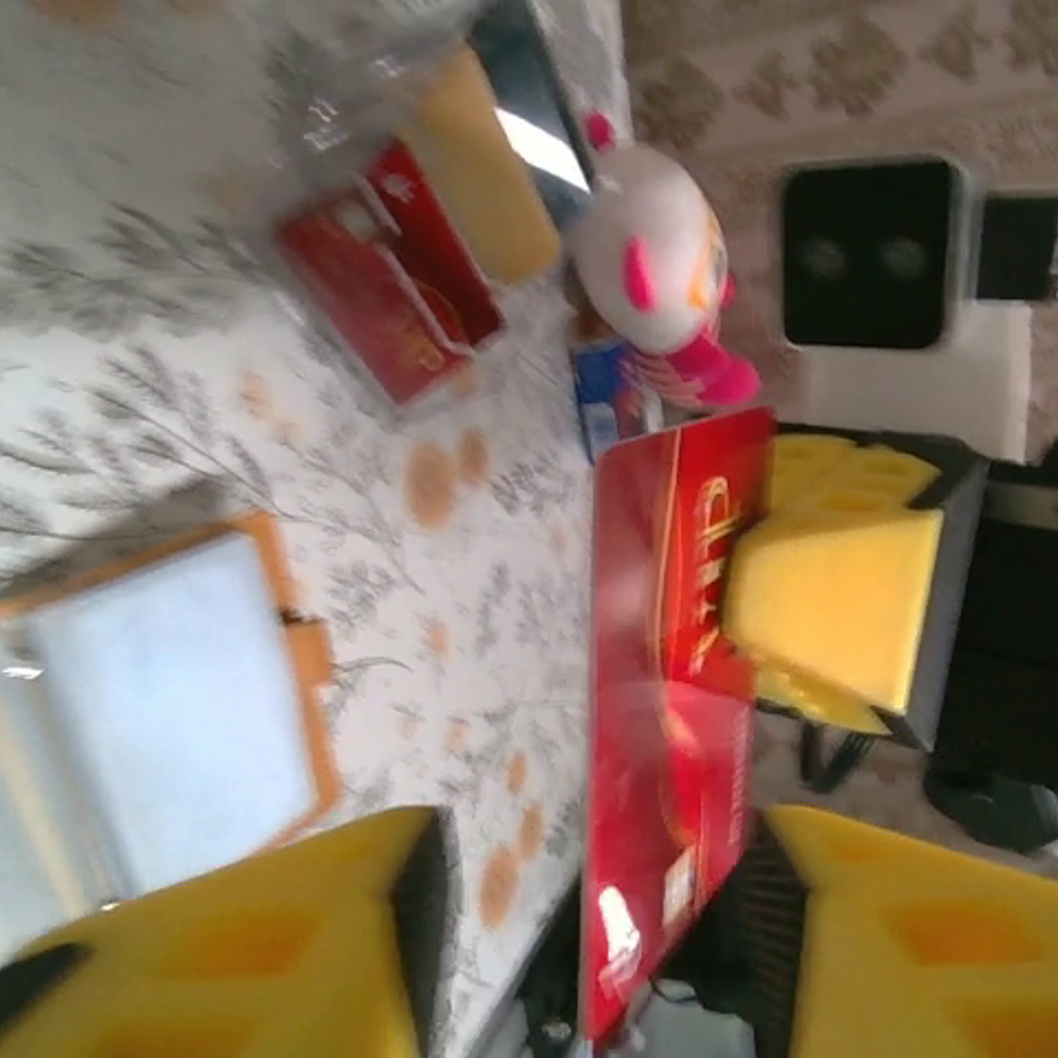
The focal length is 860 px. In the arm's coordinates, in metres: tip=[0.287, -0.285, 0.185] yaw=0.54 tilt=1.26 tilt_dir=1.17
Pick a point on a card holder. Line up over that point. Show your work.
Card holder: at (170, 673)
Going straight down, the gripper lands: left of the picture
Offset right in the picture ≈ 0.078 m
Offset up in the picture ≈ 0.016 m
Picture right, in the arm's axes = (cos(yaw), sin(yaw)) = (cos(0.54), sin(0.54)) = (0.858, 0.514)
Picture up, in the arm's axes = (-sin(yaw), cos(yaw)) = (-0.514, 0.858)
Move = offset right × picture right + offset up × picture up = 0.078 × (0.858, 0.514) + 0.016 × (-0.514, 0.858) = (0.059, 0.054) m
New position = tip + move = (0.287, -0.285) + (0.059, 0.054) = (0.346, -0.231) m
Distance to move = √(0.059² + 0.054²) = 0.080 m
Lined up before moving (within 0.02 m)? 0.080 ≥ 0.02, so no
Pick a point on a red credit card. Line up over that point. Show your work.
Red credit card: at (666, 662)
Going straight down, the gripper lands: left of the picture
Offset right in the picture ≈ 0.024 m
Offset up in the picture ≈ 0.019 m
Picture right, in the arm's axes = (cos(yaw), sin(yaw)) = (cos(0.54), sin(0.54)) = (0.858, 0.514)
Picture up, in the arm's axes = (-sin(yaw), cos(yaw)) = (-0.514, 0.858)
Move = offset right × picture right + offset up × picture up = 0.024 × (0.858, 0.514) + 0.019 × (-0.514, 0.858) = (0.011, 0.029) m
New position = tip + move = (0.287, -0.285) + (0.011, 0.029) = (0.298, -0.256) m
Distance to move = √(0.011² + 0.029²) = 0.031 m
Lined up before moving (within 0.02 m)? 0.031 ≥ 0.02, so no
